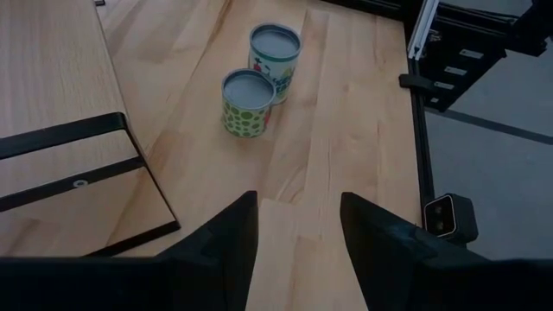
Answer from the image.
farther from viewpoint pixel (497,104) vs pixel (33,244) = Pixel (497,104)
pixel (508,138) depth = 164 centimetres
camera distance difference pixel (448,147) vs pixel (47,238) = 127 centimetres
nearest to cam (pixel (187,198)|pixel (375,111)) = Pixel (187,198)
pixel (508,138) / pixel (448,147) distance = 45 centimetres
